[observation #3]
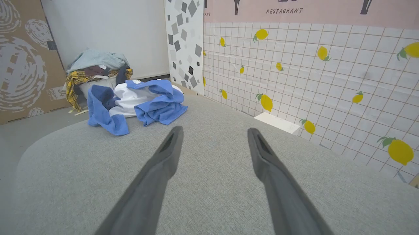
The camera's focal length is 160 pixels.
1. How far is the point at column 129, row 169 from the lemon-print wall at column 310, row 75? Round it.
80 centimetres
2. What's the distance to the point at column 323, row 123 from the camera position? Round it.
75 centimetres
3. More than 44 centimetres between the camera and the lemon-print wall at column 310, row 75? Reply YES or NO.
YES
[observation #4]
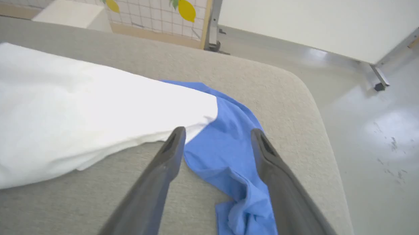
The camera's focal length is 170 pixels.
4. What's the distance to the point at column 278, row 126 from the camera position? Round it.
30 centimetres
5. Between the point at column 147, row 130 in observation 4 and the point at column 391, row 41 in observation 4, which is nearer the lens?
The point at column 147, row 130 in observation 4
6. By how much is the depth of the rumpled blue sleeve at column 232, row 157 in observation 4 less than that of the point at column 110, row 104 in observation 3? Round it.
20 centimetres
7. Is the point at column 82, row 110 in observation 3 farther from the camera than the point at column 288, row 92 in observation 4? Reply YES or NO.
YES
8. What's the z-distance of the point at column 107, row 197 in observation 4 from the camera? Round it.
19 centimetres
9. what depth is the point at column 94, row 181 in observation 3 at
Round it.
26 centimetres
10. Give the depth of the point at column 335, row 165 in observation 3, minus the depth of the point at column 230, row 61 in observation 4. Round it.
-9 centimetres
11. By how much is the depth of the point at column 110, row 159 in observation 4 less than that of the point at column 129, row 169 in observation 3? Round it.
7 centimetres
